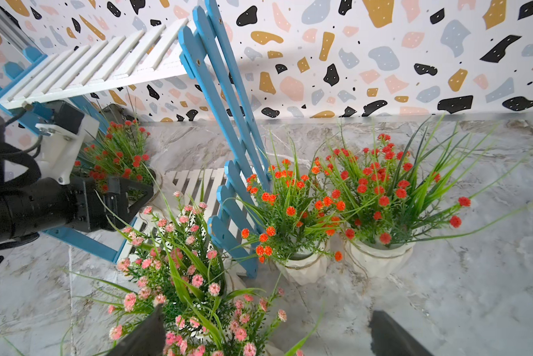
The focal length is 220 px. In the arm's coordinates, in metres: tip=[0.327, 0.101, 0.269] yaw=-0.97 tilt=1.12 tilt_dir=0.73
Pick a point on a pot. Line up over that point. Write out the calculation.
Pot: at (377, 261)
Going straight down, the gripper lands at: (302, 348)
Gap right in the image ≈ 0.090 m
Gap up in the image ≈ 0.092 m
Image right, in the arm's axes = (cos(yaw), sin(yaw)) = (cos(-0.97), sin(-0.97)) = (0.565, -0.825)
Image up, in the arm's axes = (-sin(yaw), cos(yaw)) = (0.825, 0.565)
Move = gap right × image right + gap up × image up = 0.090 × (0.565, -0.825) + 0.092 × (0.825, 0.565) = (0.127, -0.022) m
New position = tip + move = (0.327, 0.101) + (0.127, -0.022) = (0.454, 0.079) m
Distance to move = √(0.127² + (-0.022)²) = 0.129 m
Lined up before moving (within 0.02 m)? 0.129 ≥ 0.02, so no
